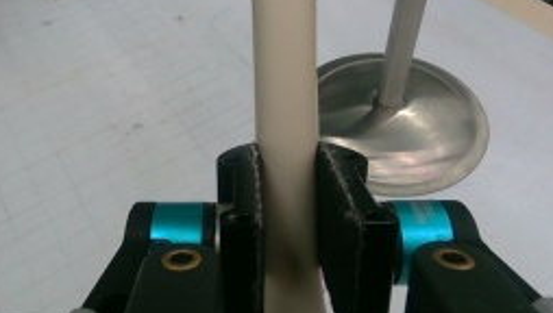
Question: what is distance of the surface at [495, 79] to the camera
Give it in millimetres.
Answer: 397

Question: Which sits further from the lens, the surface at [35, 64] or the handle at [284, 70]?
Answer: surface at [35, 64]

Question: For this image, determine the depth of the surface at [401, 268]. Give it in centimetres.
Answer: 7.7

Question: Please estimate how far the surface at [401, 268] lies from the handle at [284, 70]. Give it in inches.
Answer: 1.6

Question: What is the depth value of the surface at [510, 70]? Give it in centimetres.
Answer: 40.4

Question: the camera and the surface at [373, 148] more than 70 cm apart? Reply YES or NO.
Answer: NO

